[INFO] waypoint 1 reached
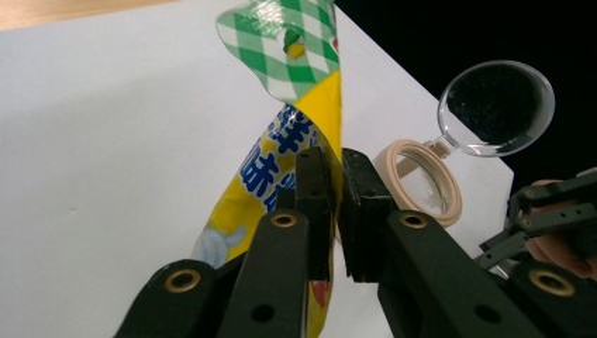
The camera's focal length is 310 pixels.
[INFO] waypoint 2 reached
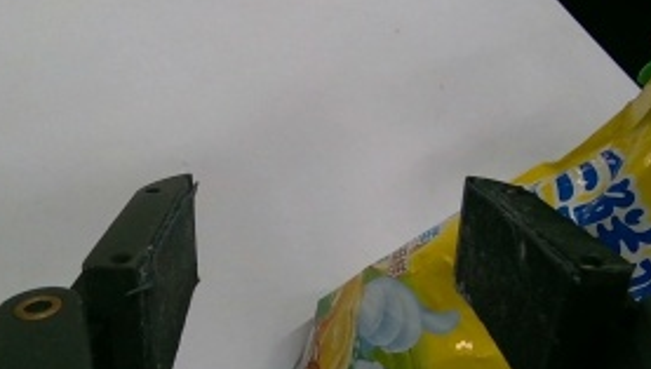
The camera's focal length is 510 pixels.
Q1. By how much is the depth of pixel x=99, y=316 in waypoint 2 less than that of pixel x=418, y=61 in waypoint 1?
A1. 788 mm

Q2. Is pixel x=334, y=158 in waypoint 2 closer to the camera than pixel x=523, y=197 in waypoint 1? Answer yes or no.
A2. No

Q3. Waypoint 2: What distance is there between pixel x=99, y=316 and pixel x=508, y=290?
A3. 67 mm

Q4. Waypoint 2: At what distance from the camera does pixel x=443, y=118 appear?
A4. 388 mm

